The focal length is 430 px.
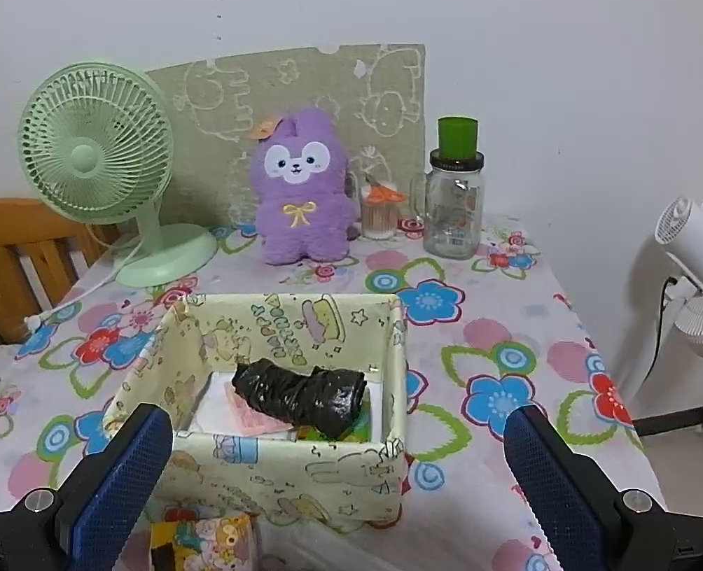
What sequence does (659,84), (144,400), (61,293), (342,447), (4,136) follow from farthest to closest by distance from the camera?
(61,293) → (4,136) → (659,84) → (144,400) → (342,447)

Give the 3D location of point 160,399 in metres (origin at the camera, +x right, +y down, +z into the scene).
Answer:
(-0.148, 0.089, 0.305)

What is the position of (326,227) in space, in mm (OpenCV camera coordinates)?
(-33, -77, 573)

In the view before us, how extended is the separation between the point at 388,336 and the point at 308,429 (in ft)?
0.309

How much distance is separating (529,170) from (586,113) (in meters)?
0.143

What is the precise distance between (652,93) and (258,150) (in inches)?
26.13

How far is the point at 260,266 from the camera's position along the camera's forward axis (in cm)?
59.4

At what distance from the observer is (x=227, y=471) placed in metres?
0.244

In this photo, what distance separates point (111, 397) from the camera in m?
0.389

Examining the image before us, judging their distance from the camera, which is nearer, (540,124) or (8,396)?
(8,396)

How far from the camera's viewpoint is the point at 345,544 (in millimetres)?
266

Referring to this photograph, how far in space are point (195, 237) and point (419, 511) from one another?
20.43 inches

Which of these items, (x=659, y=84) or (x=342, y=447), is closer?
(x=342, y=447)

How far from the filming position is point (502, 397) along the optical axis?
37.4 cm

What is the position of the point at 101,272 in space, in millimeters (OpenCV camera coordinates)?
(-398, -22, 608)

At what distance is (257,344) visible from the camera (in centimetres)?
37.7

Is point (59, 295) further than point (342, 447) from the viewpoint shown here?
Yes

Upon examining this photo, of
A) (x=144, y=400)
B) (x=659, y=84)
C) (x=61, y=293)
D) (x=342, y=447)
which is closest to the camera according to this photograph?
(x=342, y=447)

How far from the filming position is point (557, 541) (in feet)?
0.242

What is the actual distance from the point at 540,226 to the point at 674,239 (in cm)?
24.4

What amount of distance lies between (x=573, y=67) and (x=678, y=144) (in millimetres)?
266

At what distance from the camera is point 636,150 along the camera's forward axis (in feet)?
1.996

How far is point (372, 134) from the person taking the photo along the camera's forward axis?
63.3 cm
